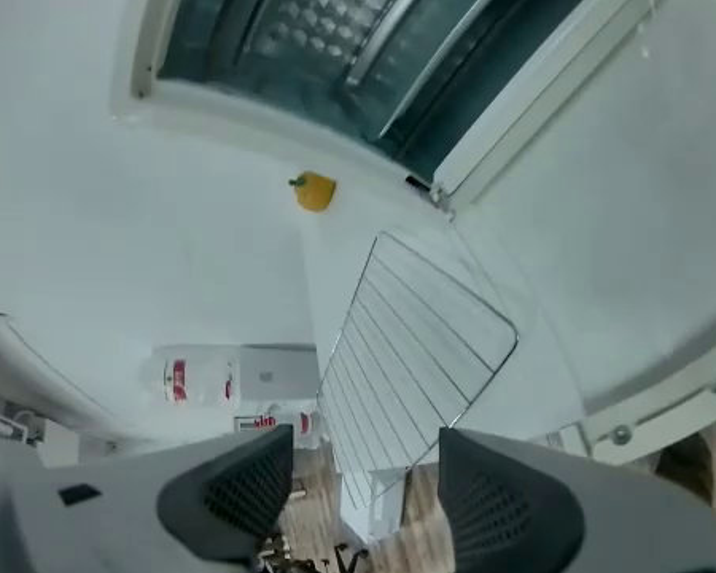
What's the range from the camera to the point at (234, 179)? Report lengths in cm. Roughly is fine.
About 52 centimeters.

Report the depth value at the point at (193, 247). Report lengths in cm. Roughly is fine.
Depth: 63 centimeters.

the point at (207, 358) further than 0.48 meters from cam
Yes

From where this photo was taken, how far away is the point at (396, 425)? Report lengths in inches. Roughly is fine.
The camera is 9 inches from the point at (396, 425).

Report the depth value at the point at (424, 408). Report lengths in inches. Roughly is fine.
Maybe 8 inches.

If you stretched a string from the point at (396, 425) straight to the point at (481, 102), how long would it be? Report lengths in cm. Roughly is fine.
Close to 31 centimeters.

